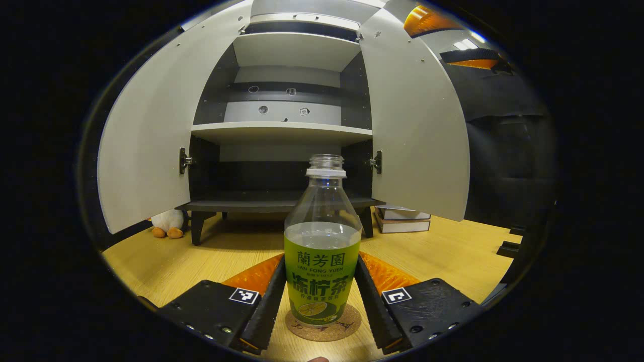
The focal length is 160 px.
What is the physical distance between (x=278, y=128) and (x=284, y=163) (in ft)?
0.85

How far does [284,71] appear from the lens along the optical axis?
0.54 metres

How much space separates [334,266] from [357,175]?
0.42 metres

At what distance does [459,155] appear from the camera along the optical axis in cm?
17.7

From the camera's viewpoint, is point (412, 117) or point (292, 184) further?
point (292, 184)

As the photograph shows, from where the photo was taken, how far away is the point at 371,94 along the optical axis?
15.19 inches

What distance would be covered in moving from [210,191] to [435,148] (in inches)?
22.84

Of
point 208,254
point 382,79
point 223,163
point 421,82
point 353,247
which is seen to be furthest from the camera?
point 223,163

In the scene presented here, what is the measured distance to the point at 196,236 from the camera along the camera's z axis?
0.29 m

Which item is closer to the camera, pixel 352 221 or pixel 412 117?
pixel 352 221

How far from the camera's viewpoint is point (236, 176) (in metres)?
0.53

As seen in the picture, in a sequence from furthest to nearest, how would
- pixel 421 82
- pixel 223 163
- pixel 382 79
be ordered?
pixel 223 163, pixel 382 79, pixel 421 82

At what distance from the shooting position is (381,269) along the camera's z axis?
3.99 inches

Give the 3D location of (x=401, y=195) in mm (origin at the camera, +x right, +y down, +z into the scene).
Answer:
(157, 27, 312)

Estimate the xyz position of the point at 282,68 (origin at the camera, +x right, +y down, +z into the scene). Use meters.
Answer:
(-0.194, -0.586, 0.528)

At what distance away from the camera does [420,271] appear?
0.24 m

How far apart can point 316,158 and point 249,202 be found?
0.30 metres

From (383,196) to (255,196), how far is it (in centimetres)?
33.8

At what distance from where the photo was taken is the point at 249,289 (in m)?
0.07

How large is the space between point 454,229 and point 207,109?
0.92 metres

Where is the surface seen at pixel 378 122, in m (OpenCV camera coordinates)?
(0.135, -0.178, 0.374)

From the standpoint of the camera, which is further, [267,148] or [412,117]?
[267,148]

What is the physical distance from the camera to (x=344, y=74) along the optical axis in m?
0.56
